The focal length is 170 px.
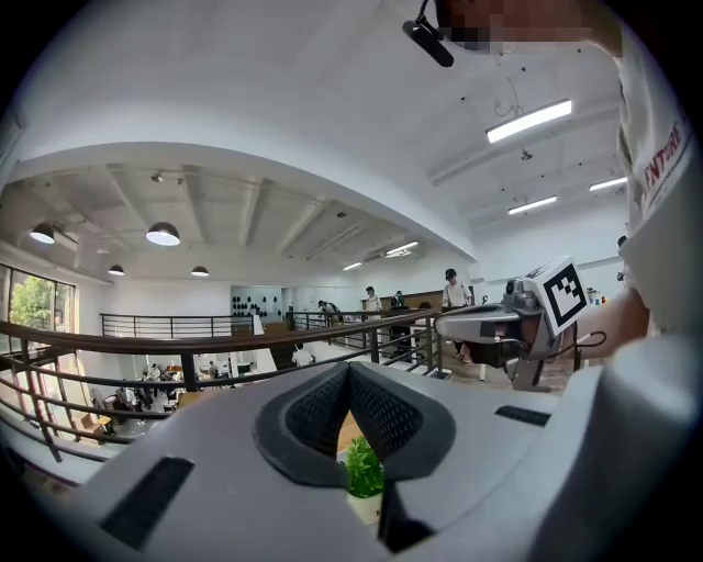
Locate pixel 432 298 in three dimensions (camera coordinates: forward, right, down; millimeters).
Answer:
(5186, 2768, 528)

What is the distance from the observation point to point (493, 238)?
3.847 meters

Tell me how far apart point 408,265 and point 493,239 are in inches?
112.60

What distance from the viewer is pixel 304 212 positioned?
13.444ft

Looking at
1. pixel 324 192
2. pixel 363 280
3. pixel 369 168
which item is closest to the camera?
pixel 324 192

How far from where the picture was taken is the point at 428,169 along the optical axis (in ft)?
8.653

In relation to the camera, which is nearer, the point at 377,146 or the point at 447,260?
the point at 377,146

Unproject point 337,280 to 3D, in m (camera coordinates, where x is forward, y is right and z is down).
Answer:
(6.952, -0.485, -0.075)

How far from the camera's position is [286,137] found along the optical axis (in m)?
1.034

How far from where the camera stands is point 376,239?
558.2 cm

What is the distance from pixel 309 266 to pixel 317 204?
3.333 m

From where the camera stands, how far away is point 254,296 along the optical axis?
18.941ft

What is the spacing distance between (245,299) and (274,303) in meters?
1.107

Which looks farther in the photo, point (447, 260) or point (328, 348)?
point (447, 260)

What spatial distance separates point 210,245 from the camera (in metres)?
4.666

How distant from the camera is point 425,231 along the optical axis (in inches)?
88.76

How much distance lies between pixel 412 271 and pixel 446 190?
9.934 feet

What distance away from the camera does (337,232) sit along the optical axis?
4.967 meters

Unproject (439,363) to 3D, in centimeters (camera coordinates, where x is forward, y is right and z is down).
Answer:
(197.9, 124.4, 112.4)

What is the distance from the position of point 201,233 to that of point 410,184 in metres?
5.685

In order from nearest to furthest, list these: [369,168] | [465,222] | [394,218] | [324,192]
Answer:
1. [324,192]
2. [369,168]
3. [394,218]
4. [465,222]

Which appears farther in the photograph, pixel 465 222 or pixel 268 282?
pixel 268 282

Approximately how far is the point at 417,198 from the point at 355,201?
50.63 inches
